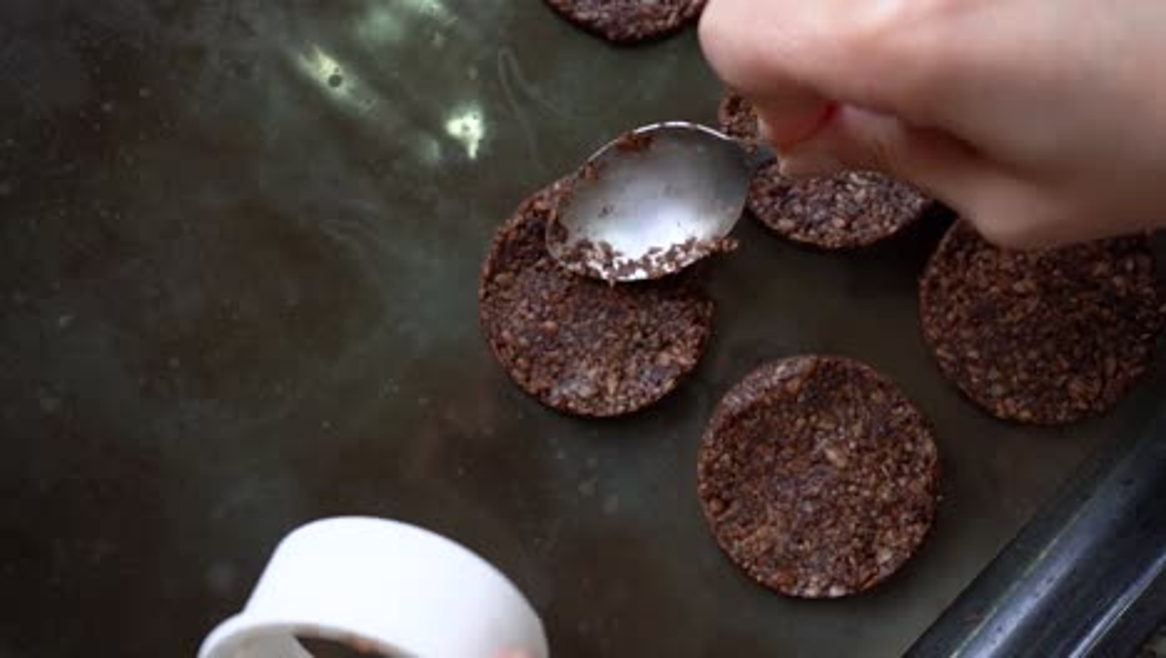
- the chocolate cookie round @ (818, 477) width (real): 55 mm
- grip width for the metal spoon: 33 mm
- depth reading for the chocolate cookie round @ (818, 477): 466 mm
